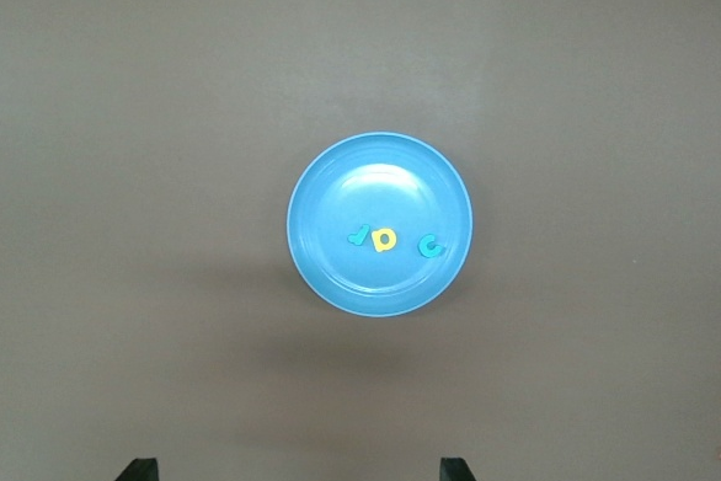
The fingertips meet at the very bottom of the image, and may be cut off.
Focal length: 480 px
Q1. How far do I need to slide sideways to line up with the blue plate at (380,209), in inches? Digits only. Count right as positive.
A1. 2.5

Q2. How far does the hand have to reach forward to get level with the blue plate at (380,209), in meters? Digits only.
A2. 0.373

